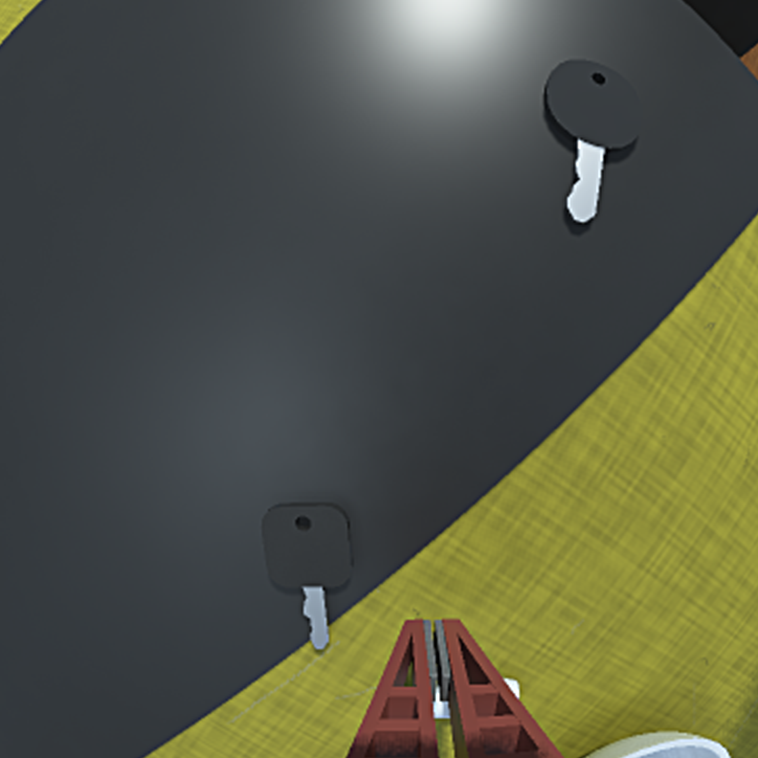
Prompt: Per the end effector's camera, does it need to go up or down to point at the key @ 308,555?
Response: up

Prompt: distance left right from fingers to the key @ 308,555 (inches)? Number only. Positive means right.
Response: -1.2

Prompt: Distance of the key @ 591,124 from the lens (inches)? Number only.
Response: 4.1

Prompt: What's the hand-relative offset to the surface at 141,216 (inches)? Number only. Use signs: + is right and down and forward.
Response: [-3.0, -4.0, +0.9]

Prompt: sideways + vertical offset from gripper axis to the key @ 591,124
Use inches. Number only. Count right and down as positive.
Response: [+1.7, -4.9]

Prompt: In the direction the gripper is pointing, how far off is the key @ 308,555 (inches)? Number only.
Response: 0.5

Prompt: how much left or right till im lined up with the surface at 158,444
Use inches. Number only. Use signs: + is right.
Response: -2.8

